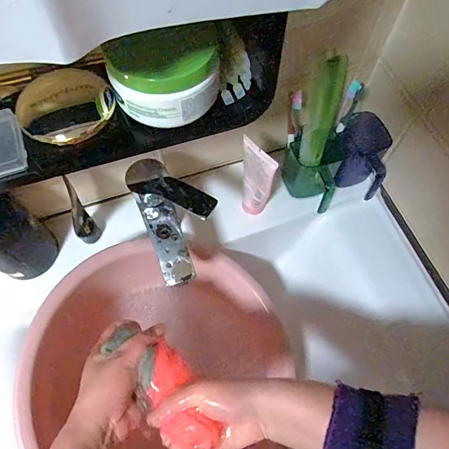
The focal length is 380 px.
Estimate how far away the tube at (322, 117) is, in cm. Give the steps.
Opposite edges: (336, 53), (307, 167)
Real size ~ 17.0 cm
Size in pixels = sqrt((336 - 307)**2 + (167 - 53)**2) = 118 px
Distance = focal length * real size / size in pixels = 380 * 17.0 / 118 = 54.7 cm
